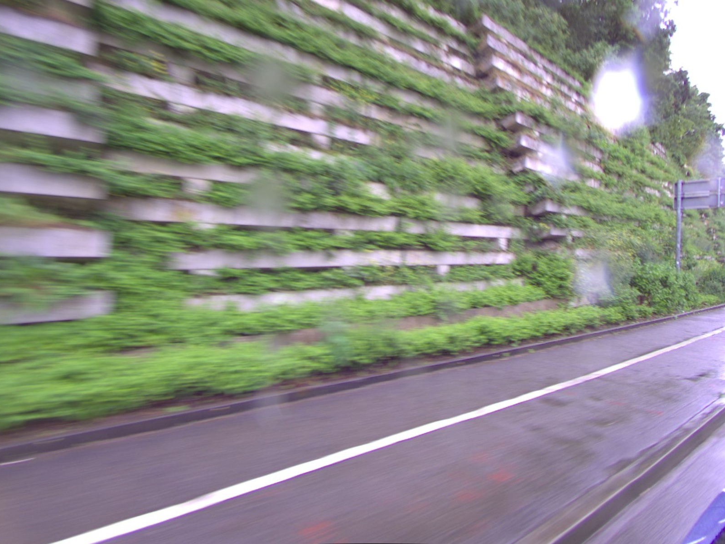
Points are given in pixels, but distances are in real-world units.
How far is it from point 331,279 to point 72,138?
3721mm

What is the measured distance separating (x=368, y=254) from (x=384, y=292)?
2.28ft

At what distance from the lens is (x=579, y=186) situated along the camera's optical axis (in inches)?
511

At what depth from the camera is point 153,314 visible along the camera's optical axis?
4962 millimetres

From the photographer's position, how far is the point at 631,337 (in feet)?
28.7

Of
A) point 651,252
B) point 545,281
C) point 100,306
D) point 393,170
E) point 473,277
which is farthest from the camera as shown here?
point 651,252

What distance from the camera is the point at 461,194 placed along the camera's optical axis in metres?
9.75

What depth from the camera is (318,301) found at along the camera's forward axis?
20.9 ft

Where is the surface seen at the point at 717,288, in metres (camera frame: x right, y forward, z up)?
(16.34, 20.24, -0.71)

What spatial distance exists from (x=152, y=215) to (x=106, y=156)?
81 cm

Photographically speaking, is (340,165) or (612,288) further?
(612,288)

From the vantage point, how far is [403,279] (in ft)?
26.3

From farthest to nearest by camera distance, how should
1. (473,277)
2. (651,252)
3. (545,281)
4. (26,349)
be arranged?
(651,252), (545,281), (473,277), (26,349)

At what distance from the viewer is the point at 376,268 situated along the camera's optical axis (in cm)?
752

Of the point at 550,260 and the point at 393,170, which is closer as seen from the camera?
the point at 393,170

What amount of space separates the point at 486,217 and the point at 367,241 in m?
3.71

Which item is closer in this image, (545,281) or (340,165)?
(340,165)

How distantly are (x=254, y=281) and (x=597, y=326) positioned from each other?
7524 millimetres

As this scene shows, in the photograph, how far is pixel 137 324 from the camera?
15.0 ft

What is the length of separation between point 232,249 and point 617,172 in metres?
15.6

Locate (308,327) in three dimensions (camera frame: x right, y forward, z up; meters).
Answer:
(-0.70, 5.91, -0.69)

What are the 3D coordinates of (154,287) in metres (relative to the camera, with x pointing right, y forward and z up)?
(-2.30, 5.06, -0.17)

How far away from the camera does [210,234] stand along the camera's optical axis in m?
6.07
